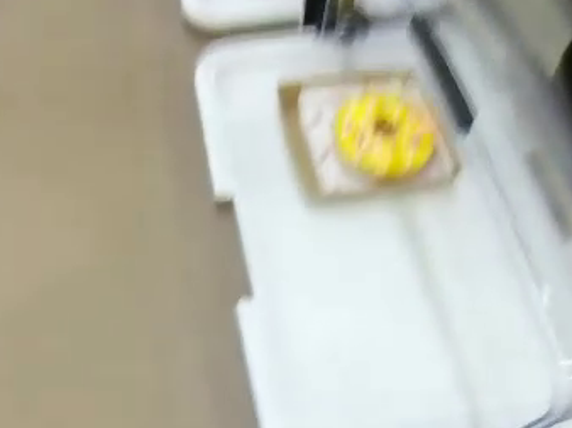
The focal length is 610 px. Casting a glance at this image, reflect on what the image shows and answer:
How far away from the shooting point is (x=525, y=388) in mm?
449

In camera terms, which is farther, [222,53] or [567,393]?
[222,53]

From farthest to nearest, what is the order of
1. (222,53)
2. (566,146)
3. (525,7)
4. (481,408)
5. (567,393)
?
(525,7)
(222,53)
(481,408)
(566,146)
(567,393)

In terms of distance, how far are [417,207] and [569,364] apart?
275mm

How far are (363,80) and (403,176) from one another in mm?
116

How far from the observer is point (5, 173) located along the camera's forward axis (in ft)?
1.824

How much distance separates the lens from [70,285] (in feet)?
1.621

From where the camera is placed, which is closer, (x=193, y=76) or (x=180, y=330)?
(x=180, y=330)

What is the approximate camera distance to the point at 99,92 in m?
0.611

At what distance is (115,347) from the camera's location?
46.6 cm

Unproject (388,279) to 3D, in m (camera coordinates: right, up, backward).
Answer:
(0.085, -0.054, -0.499)

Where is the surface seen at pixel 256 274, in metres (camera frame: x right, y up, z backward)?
(-0.024, -0.049, -0.489)

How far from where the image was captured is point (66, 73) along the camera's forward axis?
24.64 inches

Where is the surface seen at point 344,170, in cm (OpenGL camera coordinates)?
(5.2, 4.0, -55.3)

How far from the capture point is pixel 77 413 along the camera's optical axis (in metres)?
0.435

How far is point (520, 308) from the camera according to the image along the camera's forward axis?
0.489m

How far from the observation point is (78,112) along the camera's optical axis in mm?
596

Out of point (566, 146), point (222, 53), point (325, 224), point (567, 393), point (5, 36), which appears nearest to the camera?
point (567, 393)

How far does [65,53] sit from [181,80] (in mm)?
148

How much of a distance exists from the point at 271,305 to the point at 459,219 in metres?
0.189

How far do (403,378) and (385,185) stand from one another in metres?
0.174

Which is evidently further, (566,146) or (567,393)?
(566,146)

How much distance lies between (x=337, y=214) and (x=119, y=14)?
0.369m
